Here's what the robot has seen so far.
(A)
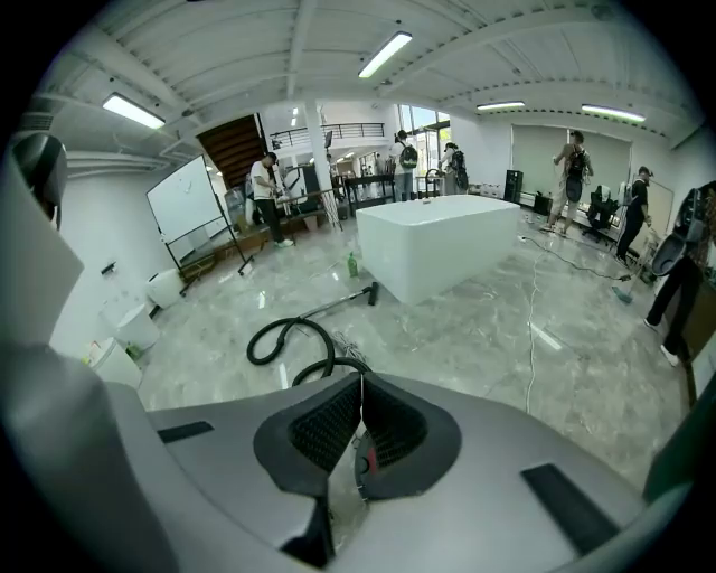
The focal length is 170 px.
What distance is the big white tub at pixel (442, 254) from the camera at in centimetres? 103 cm.
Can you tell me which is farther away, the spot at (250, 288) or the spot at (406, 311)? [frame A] The spot at (250, 288).
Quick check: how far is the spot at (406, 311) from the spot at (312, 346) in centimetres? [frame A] 67 cm.
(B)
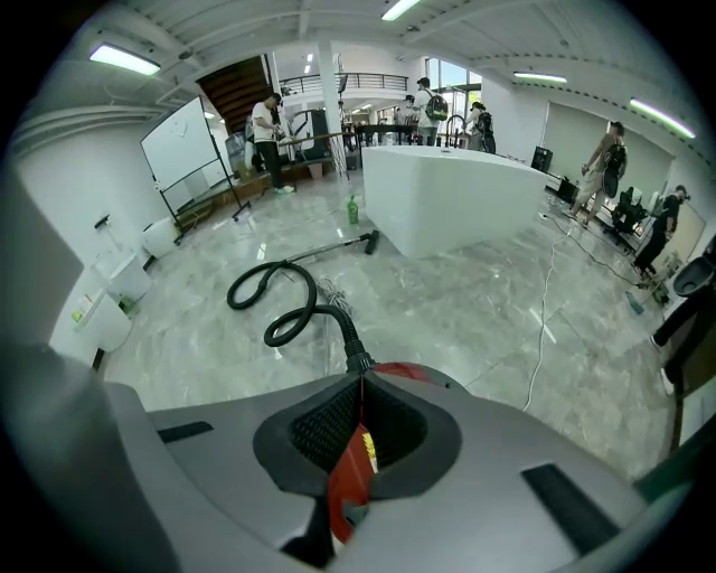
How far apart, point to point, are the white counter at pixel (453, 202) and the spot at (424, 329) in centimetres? 68 cm.
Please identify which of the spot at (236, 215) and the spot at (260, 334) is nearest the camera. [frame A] The spot at (260, 334).
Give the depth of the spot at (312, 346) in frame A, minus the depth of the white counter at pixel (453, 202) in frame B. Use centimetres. 24 cm.
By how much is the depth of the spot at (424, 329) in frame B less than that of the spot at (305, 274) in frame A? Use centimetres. 109 cm.
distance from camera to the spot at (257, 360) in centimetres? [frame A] 92 cm.
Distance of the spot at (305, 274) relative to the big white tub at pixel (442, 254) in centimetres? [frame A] 137 cm.
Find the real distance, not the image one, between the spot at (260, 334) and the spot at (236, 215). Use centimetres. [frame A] 374 cm.
